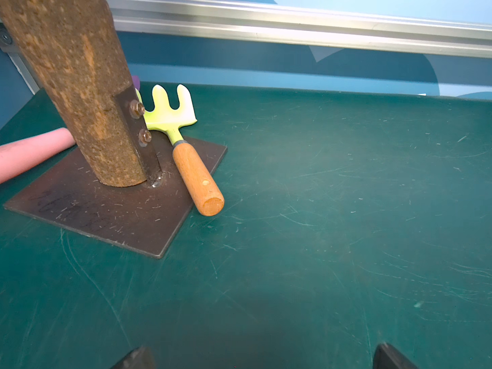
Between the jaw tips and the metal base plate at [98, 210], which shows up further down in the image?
the jaw tips
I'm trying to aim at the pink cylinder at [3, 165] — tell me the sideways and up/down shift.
left 0.220 metres and up 0.035 metres
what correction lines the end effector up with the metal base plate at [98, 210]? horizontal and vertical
left 0.137 metres and up 0.005 metres
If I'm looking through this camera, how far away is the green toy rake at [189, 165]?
0.195 metres
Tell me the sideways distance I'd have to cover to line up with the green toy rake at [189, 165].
left 0.065 metres
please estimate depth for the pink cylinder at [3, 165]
0.190 metres
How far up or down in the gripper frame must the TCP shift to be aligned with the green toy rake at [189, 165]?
up 0.033 metres
